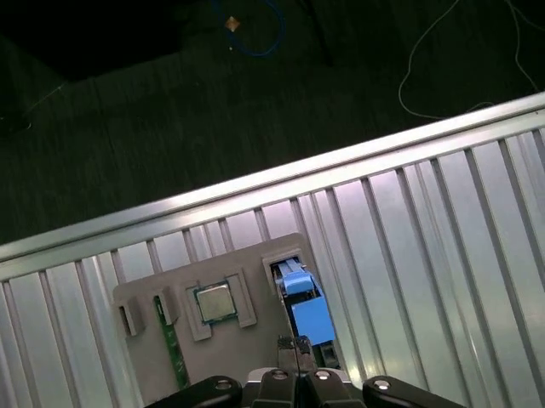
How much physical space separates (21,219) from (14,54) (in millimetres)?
580

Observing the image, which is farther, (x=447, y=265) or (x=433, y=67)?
(x=433, y=67)

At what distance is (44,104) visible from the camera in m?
1.168

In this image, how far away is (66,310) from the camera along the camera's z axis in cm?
34.9

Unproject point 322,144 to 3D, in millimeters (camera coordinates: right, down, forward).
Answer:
(174, -224, 1181)

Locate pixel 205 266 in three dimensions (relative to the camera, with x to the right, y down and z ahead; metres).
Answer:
(-0.069, 0.061, 0.347)

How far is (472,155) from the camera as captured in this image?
36.7 cm

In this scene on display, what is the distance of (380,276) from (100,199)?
3.532 ft

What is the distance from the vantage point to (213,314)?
33.3 cm

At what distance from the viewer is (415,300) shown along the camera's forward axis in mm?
358

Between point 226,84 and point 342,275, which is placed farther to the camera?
point 226,84

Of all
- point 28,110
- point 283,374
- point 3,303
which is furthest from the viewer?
point 28,110

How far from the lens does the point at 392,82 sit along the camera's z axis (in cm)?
120.0

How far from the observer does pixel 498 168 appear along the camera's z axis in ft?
1.196

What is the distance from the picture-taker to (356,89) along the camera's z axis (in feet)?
3.919

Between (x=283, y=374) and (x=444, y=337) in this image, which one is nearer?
(x=283, y=374)

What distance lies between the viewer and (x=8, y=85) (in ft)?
3.822

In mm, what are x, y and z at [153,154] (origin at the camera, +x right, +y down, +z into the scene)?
(-414, -187, 1169)

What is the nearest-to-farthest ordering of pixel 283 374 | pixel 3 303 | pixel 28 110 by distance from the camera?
pixel 283 374 < pixel 3 303 < pixel 28 110

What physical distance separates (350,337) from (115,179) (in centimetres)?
105.0

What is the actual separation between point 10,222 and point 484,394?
1.401 m

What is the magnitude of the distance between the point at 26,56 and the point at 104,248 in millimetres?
1211

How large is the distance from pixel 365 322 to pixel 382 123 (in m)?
0.978
